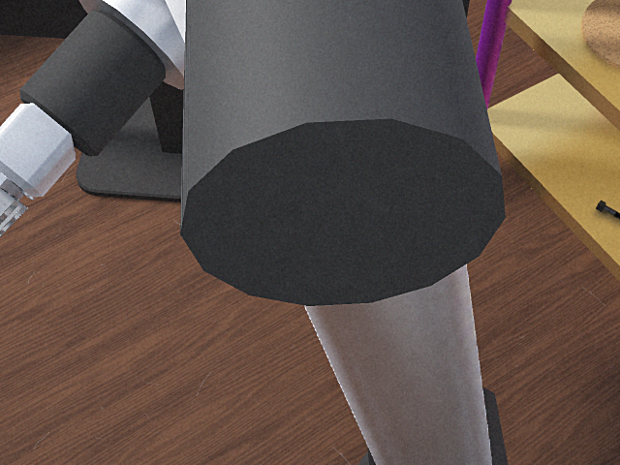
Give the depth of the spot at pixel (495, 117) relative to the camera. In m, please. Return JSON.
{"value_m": 0.926}
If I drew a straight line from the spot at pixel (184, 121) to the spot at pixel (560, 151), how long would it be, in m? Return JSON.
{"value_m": 0.677}
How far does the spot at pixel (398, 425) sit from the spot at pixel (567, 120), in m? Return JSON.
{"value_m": 0.559}
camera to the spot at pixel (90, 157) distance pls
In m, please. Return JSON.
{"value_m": 0.914}
